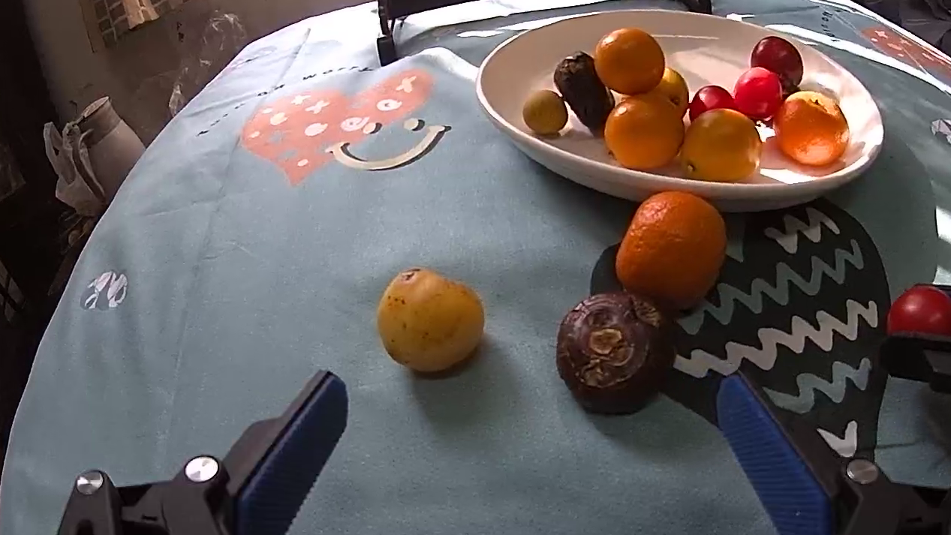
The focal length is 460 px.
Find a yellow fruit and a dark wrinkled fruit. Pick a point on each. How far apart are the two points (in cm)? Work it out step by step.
Yellow fruit: at (428, 316), depth ~ 15.4 cm
Dark wrinkled fruit: at (615, 350), depth ~ 14.8 cm
Offset across the image ~ 6.4 cm
Depth offset = 15.4 - 14.8 = 0.6 cm
Total distance = sqrt(offset across the image**2 + depth offset**2) = sqrt(6.4**2 + 0.6**2) = 6.4 cm
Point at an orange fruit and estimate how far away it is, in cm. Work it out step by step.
Pixel: (674, 244)
Opposite edges: (650, 298), (700, 197)
Apparent span = sqrt((700 - 650)**2 + (298 - 197)**2) = 113 px
Actual span ~ 4.2 cm
Depth = focal length * actual span / apparent span = 460 * 4.2 / 113 = 17.1 cm
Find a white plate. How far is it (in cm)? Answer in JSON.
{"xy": [708, 48], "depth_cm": 34.2}
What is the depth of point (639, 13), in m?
0.354
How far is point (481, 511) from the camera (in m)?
0.129
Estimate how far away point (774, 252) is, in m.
0.194
